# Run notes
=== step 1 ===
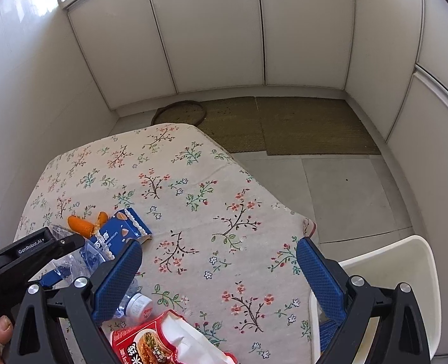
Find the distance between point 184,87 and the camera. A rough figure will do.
802 millimetres.
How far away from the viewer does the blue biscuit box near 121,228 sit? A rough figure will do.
223 millimetres.
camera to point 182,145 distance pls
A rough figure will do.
327 millimetres.
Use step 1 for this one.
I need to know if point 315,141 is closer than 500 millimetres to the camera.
No.
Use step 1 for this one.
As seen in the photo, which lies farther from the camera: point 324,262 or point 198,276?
Point 198,276.
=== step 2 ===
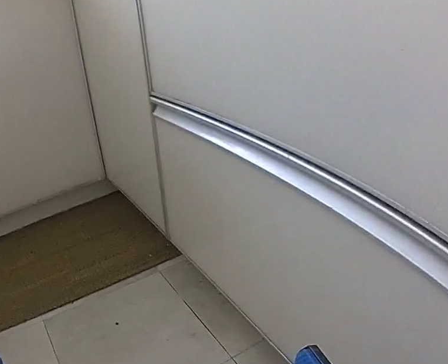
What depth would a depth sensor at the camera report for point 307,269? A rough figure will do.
427 millimetres.
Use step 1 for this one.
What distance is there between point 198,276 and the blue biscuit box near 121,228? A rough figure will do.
116 millimetres.
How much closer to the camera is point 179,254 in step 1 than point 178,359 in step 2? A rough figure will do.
389 millimetres.
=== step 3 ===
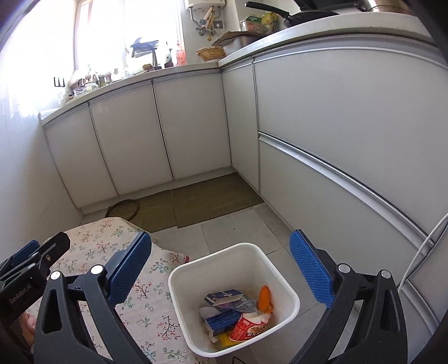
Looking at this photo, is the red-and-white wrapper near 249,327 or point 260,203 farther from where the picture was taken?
Point 260,203.
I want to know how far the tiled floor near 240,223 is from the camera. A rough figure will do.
816 millimetres.
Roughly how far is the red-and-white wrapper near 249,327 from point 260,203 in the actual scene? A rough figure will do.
679 millimetres.
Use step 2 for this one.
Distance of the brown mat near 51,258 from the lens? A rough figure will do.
846 millimetres.
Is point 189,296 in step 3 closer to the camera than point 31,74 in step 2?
Yes.
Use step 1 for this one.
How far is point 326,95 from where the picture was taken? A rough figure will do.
800 millimetres.
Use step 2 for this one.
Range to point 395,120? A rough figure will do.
280 millimetres.
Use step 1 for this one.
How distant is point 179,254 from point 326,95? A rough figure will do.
952 millimetres.
